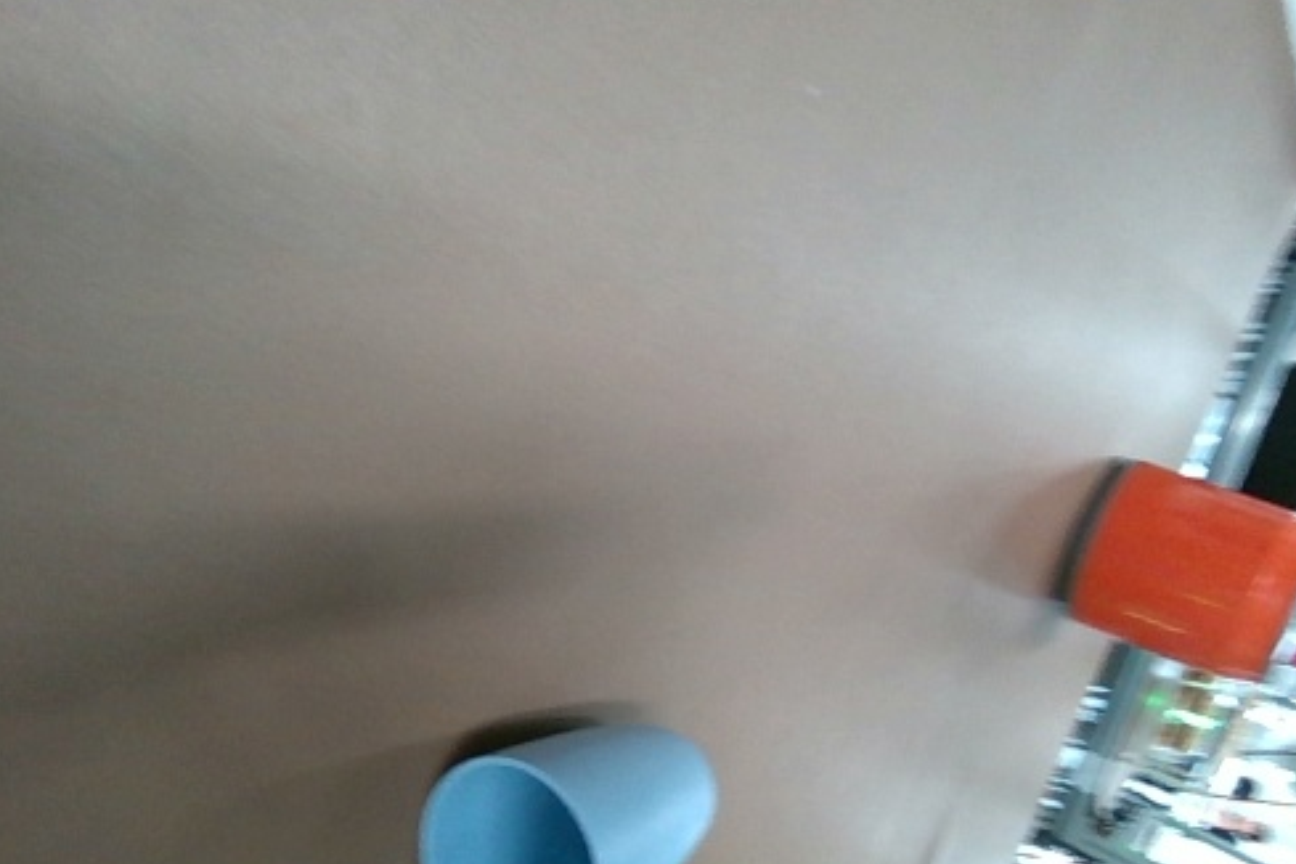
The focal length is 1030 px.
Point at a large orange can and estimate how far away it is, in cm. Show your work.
Pixel: (1191, 568)
Endpoints: (1157, 650), (1218, 489)
Apparent size = sqrt((1218 - 1157)**2 + (650 - 489)**2) = 172 px
Real size ~ 16.7 cm
Distance from the camera = focal length * real size / apparent size = 1030 * 16.7 / 172 = 100.0 cm
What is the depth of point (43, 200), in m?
0.200
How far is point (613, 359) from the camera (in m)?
0.358
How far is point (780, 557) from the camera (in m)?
0.521
